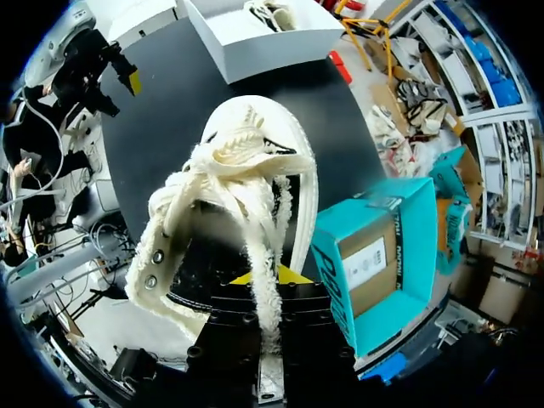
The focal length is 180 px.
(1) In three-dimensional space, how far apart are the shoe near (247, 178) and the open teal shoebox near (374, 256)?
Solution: roughly 49.1cm
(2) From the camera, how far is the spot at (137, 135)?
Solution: It's about 32.5cm away.
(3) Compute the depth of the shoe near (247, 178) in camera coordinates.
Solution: About 9.7cm from the camera.
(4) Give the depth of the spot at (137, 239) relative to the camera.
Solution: It's about 34.4cm away.
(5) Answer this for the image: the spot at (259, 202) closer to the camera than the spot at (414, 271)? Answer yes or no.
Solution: yes
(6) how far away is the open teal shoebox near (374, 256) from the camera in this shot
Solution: Its depth is about 44.2cm.
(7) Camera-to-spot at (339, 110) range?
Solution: 39.4cm, roughly.
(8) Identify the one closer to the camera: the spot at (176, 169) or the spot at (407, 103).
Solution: The spot at (176, 169) is nearer the lens.
